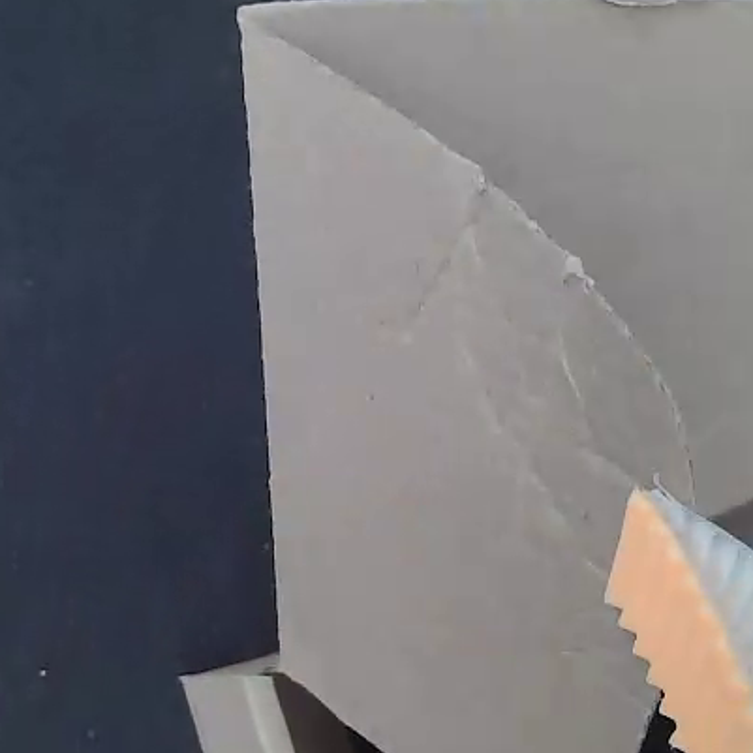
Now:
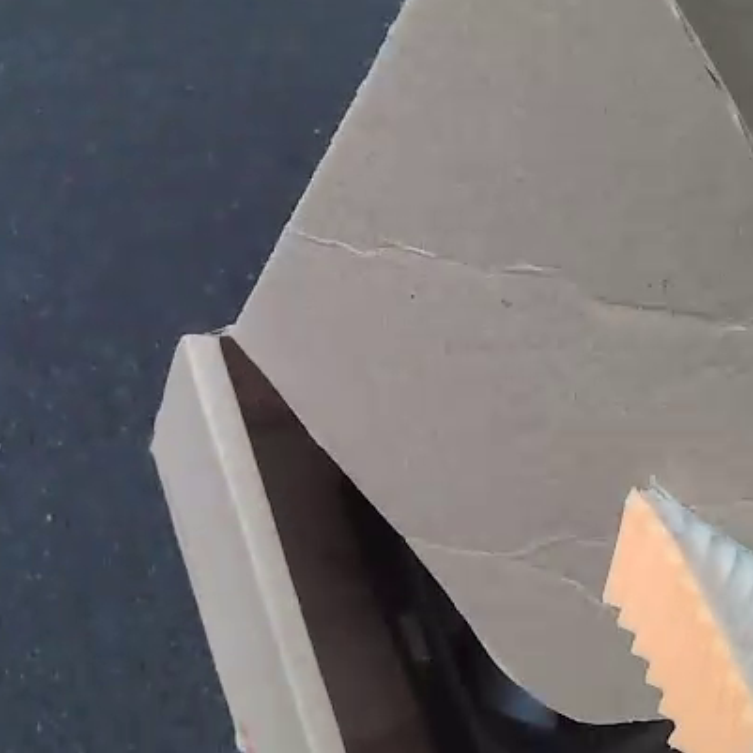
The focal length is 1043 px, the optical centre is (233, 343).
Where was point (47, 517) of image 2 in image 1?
[89, 734]
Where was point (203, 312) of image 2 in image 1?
[225, 546]
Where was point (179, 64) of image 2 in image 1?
[200, 284]
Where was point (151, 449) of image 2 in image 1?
[180, 676]
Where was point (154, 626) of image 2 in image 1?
out of view
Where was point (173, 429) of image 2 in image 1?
[219, 704]
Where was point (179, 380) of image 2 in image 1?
[237, 695]
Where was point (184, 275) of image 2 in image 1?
[208, 509]
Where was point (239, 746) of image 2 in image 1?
out of view
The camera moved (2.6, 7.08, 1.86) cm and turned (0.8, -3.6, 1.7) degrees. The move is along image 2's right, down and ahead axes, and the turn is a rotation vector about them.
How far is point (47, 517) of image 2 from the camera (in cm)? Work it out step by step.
Same point in image 1: (89, 734)
Lens distortion: too large to triangulate
Depth by eye ~ 25.1 cm
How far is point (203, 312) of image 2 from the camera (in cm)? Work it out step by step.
Same point in image 1: (225, 546)
Lens distortion: small
Without the rotation = (225, 546) rotated by (-0.8, 3.6, -1.7) degrees = (297, 561)
Disparity in y = 561 - 312 = 249 px
Pixels from centre = 561 - 343 = 218 px
Depth = (focal length * move down - pixels from centre * move ahead) / disparity = (1043 * 7.08 - 218 * 1.86) / 249 = (7384.44 - 405.48) / 249 = 6978.96 / 249 = 28.0 cm
